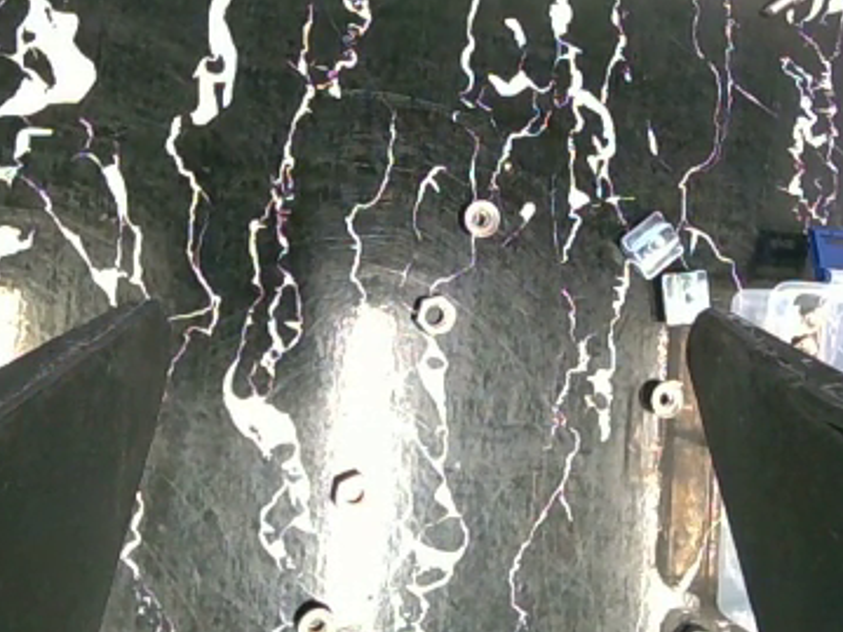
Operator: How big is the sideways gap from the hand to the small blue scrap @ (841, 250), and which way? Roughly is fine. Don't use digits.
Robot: six inches to the right
